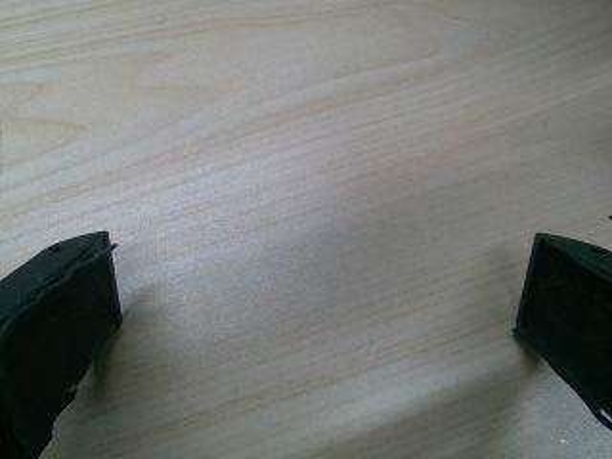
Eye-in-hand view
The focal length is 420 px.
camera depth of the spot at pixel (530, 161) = 14 cm.
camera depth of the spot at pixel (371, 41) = 15 cm.
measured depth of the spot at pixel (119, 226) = 12 cm.
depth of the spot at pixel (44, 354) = 6 cm.
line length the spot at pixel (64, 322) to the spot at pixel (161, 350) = 4 cm.
